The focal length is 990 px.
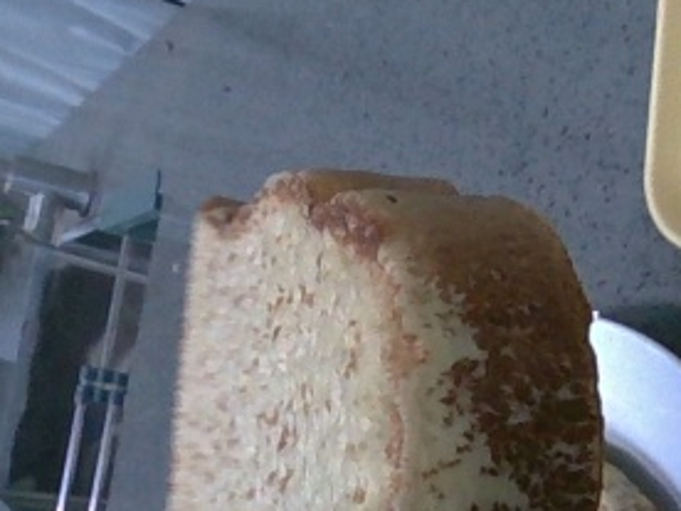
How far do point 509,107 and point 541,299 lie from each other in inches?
13.15

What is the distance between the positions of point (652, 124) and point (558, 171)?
6.1 cm

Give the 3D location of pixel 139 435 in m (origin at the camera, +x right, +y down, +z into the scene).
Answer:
(-0.162, 0.145, 0.777)

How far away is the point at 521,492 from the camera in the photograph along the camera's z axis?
74 millimetres

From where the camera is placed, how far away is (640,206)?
1.050 ft

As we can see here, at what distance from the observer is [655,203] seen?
289mm

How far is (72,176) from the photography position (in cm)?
109.7

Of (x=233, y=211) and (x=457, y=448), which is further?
(x=233, y=211)

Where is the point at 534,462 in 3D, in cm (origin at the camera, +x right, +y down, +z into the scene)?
(1.5, 1.6, 7.5)

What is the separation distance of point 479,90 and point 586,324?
35.6 centimetres

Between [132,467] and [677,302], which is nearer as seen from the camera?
[677,302]

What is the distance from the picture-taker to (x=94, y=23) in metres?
0.996

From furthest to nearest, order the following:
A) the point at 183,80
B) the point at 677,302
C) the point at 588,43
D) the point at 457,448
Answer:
the point at 183,80 > the point at 588,43 > the point at 677,302 > the point at 457,448

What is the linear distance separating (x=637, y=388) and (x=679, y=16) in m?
0.126

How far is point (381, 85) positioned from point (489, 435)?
17.73 inches

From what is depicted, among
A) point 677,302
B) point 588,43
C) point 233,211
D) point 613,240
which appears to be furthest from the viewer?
point 588,43

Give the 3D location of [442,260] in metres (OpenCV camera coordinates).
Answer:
(0.008, 0.001, 0.081)

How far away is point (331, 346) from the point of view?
98mm

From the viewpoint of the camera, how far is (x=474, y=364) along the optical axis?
76 mm

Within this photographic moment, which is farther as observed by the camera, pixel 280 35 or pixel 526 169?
pixel 280 35

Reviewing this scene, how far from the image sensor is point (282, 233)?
12.8cm

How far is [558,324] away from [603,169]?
0.275m

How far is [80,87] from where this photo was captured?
1224 millimetres
